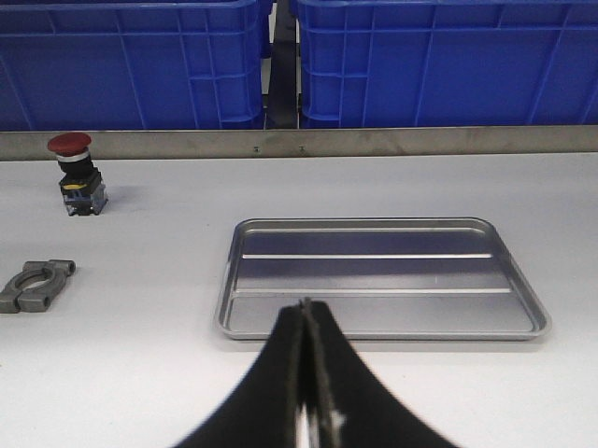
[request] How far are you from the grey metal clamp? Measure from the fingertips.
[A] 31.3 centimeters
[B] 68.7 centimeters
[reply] [A] 31.3 centimeters
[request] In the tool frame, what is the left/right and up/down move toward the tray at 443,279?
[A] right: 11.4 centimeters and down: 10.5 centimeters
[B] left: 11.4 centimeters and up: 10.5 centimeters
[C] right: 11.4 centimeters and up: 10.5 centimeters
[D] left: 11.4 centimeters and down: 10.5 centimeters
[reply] [A] right: 11.4 centimeters and down: 10.5 centimeters
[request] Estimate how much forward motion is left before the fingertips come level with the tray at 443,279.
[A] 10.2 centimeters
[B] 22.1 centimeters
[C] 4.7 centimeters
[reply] [B] 22.1 centimeters
